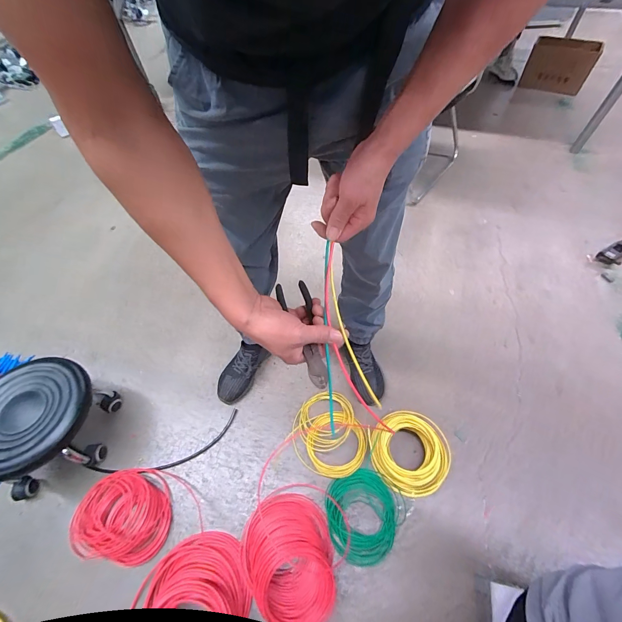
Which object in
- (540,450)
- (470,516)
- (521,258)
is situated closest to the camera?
(470,516)

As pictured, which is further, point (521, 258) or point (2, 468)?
point (521, 258)

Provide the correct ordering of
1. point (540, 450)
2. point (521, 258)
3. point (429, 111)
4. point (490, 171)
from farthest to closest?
point (490, 171) > point (521, 258) > point (540, 450) > point (429, 111)

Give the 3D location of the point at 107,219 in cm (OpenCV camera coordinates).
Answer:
(-98.3, -44.1, 147.8)

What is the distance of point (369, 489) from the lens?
83.9 centimetres

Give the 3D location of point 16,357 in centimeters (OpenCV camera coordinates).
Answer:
(-102.8, 16.2, 106.8)

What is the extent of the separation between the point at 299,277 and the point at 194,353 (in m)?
0.523

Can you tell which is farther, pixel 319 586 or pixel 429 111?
pixel 319 586

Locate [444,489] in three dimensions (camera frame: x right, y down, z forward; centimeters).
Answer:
(37.3, 49.8, 85.5)

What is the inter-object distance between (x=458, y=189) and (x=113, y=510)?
187.8 centimetres

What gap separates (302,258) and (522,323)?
88.3 centimetres

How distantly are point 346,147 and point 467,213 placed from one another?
1187 mm

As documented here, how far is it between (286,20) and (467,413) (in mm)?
1020

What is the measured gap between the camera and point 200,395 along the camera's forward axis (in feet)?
3.324

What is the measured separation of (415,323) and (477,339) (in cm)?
21.3

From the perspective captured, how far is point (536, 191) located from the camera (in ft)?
4.875

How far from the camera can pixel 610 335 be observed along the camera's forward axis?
3.495 ft

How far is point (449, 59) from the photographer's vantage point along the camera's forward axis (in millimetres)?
325

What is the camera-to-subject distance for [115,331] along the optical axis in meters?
1.164

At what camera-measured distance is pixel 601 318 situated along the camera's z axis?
3.623 ft

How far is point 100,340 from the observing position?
1.139 meters

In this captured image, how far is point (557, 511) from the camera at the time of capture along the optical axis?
81.2 centimetres
